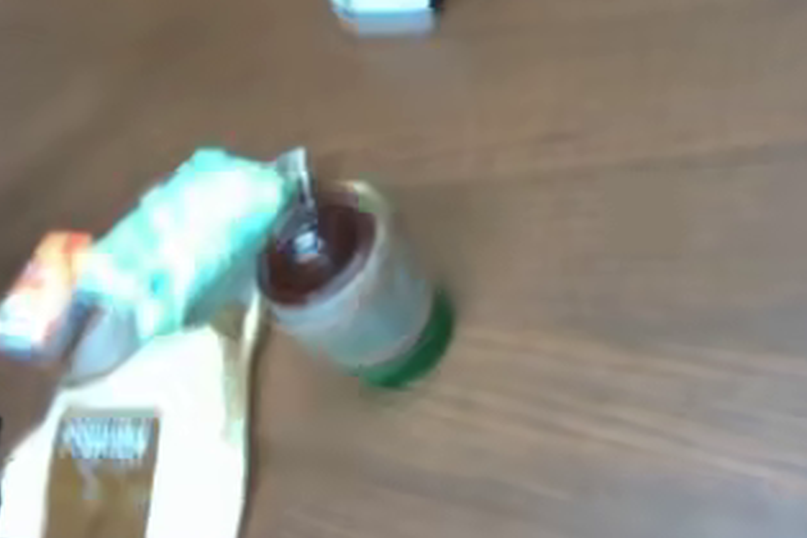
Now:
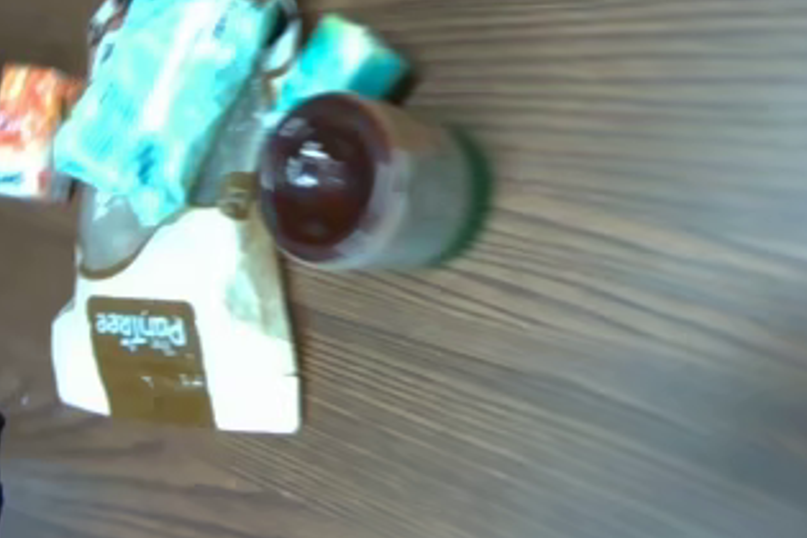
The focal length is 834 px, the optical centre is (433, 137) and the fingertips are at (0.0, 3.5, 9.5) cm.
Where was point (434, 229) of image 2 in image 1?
[401, 315]
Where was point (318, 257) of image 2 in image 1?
[296, 302]
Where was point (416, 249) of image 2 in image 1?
[383, 328]
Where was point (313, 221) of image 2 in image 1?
[299, 275]
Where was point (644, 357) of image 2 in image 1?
[604, 462]
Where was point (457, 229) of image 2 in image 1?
[421, 340]
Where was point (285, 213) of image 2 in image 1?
[276, 272]
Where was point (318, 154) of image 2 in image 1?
[310, 239]
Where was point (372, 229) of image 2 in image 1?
[347, 278]
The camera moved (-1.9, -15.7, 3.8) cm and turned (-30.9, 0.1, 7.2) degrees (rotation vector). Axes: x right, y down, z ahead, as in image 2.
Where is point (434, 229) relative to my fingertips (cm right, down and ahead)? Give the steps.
Match in image 1: (401, 315)
Lens distortion: small
With the camera's turn undone = (401, 315) rotated by (30.9, -0.1, -7.2) degrees = (392, -144)
Shift in y = -144 − 229 = -373 px
Pixels from centre = -144 − 137 = -281 px
Depth = (focal length × move down − pixels from centre × move ahead) / shift = (834 × (-15.7) − (-281) × 3.8) / (-373) = (-13093.8 − (-1067.8)) / (-373) = -12026 / (-373) = 32.2 cm
Right of the camera = (x − centre x) × depth / focal length = (434 − 433) × 32.2 / 834 = 0.0 cm
Down from the camera = (y − centre y) × depth / focal length = (229 − 137) × 32.2 / 834 = 3.6 cm
From the fingertips = (right, down, depth) − fingertips = (0.0, 3.6, 32.2) − (0.0, 3.5, 9.5) = (0.0, 0.1, 22.7) cm
Would closing now pinch that exact spot? no
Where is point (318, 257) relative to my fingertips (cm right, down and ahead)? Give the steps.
Match in image 1: (296, 302)
Lens distortion: small
With the camera's turn undone = (296, 302) rotated by (30.9, -0.1, -7.2) degrees = (282, -143)
Shift in y = -143 − 257 = -400 px
Pixels from centre = -143 − 137 = -280 px
Depth = (focal length × move down − pixels from centre × move ahead) / shift = (834 × (-15.7) − (-280) × 3.8) / (-400) = (-13093.8 − (-1064)) / (-400) = -12029.8 / (-400) = 30.1 cm
Right of the camera = (x − centre x) × depth / focal length = (318 − 433) × 30.1 / 834 = -4.2 cm
Down from the camera = (y − centre y) × depth / focal length = (257 − 137) × 30.1 / 834 = 4.3 cm
From the fingertips = (right, down, depth) − fingertips = (-4.2, 4.3, 30.1) − (0.0, 3.5, 9.5) = (-4.2, 0.8, 20.6) cm
Would closing now pinch that exact spot? no
